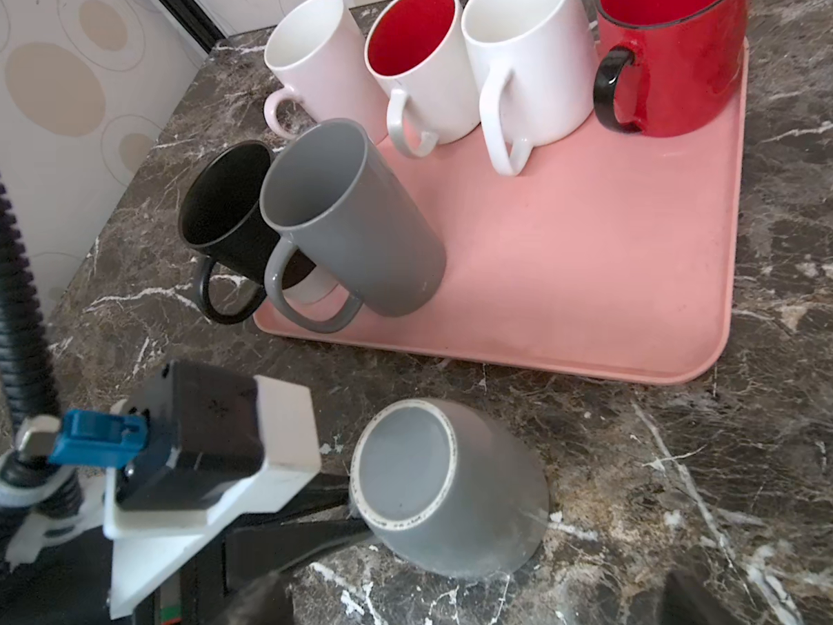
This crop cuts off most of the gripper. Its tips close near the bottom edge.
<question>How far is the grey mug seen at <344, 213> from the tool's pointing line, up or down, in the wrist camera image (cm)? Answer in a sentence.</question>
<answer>To line the gripper up with the grey mug seen at <344, 213> in its own frame, it must move 2.5 cm up.</answer>
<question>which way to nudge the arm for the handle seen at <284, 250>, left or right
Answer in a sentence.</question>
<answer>Compared with the jaws, the handle seen at <284, 250> is off to the left.</answer>
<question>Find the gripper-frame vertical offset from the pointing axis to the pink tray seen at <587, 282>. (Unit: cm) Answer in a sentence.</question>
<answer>In the gripper frame, the vertical correction needed to align with the pink tray seen at <587, 282> is 2.3 cm down.</answer>
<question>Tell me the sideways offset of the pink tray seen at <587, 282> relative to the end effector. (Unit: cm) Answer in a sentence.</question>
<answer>The horizontal offset in the image from the tool tip to the pink tray is 7.9 cm to the right.</answer>
